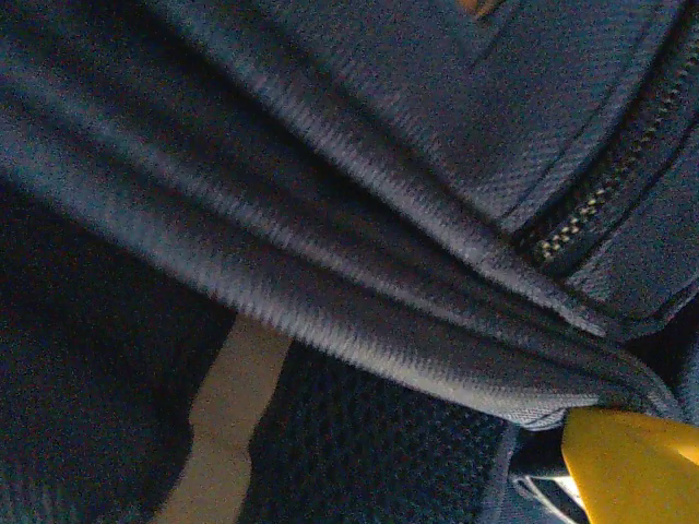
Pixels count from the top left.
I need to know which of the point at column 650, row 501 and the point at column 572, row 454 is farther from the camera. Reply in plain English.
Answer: My answer is the point at column 572, row 454.
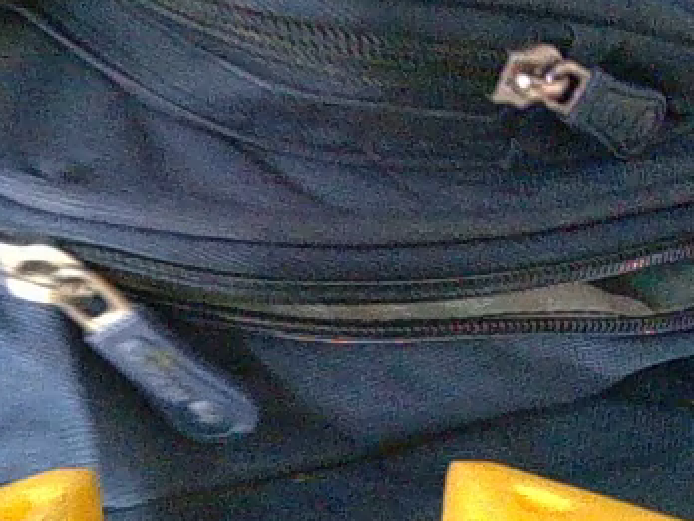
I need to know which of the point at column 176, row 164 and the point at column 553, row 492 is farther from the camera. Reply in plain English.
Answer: My answer is the point at column 176, row 164.
